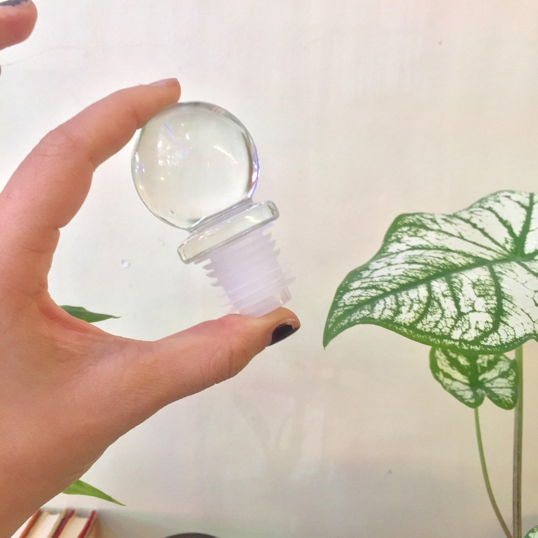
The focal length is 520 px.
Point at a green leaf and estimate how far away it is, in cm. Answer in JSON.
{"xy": [476, 376], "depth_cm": 24.8}
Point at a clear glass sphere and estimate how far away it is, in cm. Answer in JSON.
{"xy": [193, 163], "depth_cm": 17.7}
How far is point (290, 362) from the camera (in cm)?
32.0
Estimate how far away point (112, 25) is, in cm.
29.1
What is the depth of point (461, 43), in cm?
27.9
